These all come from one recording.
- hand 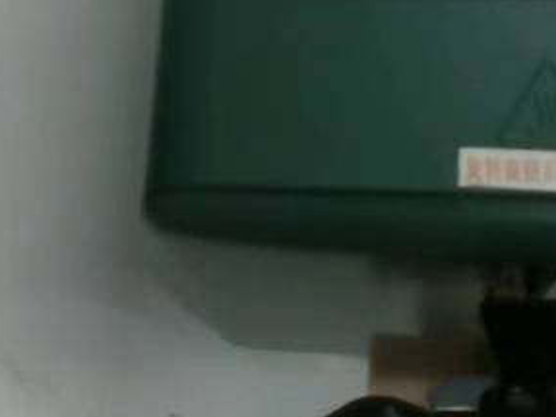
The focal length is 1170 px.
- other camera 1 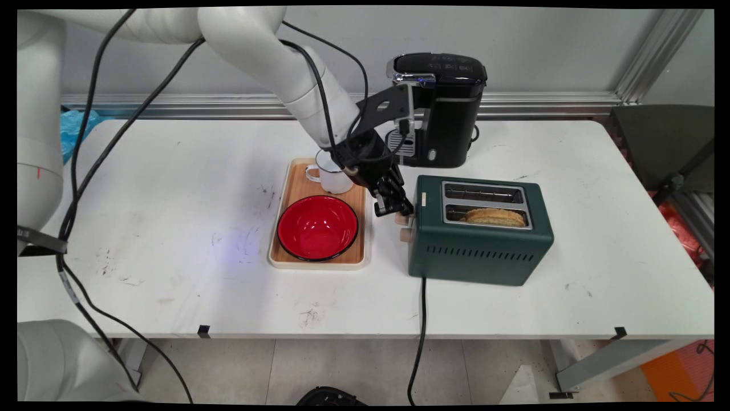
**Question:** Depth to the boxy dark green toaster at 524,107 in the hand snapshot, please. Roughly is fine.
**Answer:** approximately 178 mm

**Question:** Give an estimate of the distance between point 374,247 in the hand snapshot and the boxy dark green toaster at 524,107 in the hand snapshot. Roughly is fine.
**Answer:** approximately 32 mm

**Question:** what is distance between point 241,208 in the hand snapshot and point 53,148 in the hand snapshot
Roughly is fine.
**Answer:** approximately 182 mm

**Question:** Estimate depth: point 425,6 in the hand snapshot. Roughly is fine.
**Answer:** approximately 182 mm

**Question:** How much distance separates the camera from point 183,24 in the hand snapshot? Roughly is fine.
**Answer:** approximately 188 mm

